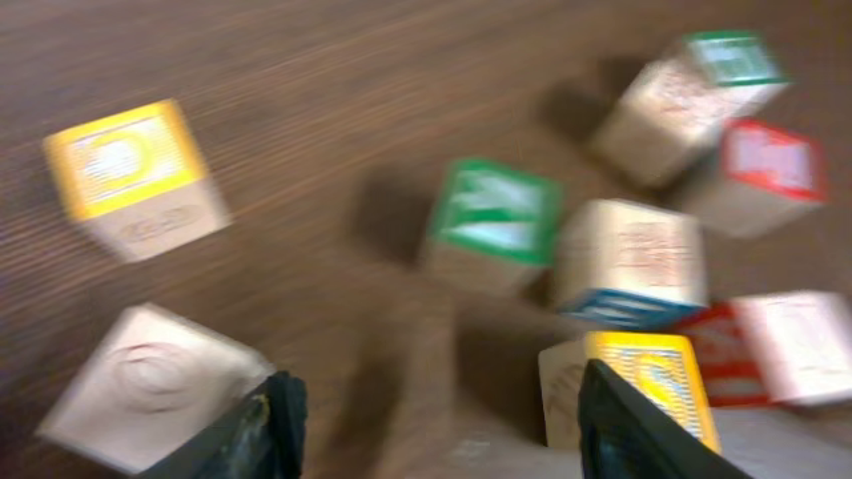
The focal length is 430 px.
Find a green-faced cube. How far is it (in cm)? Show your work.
Pixel: (493, 232)
Edges: (436, 210), (552, 248)
Apparent span = sqrt((552 - 436)^2 + (248 - 210)^2) = 122 px
Real span: about 3.5 cm
Depth = focal length * real span / apparent span = 430 * 3.5 / 122 = 12.3 cm
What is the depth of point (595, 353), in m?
0.115
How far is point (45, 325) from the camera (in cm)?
12.5
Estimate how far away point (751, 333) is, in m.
0.126
